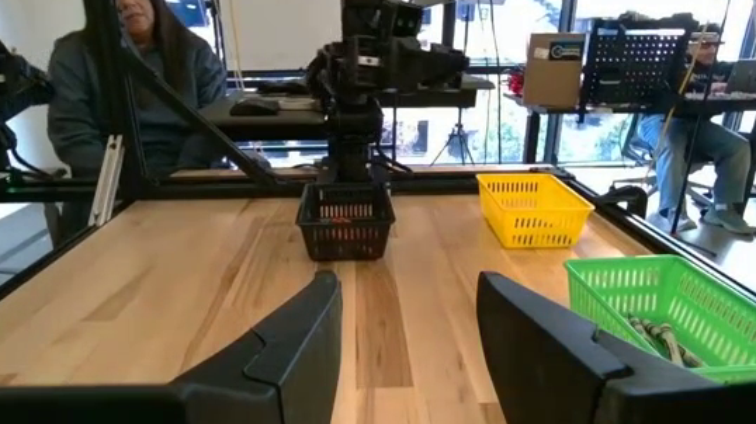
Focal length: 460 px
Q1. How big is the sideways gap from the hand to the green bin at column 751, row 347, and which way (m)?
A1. right: 0.266

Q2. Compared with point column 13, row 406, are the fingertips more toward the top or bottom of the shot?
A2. top

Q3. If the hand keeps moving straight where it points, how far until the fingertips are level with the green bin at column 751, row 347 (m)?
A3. 0.181

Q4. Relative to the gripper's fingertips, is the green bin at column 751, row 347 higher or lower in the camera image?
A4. lower

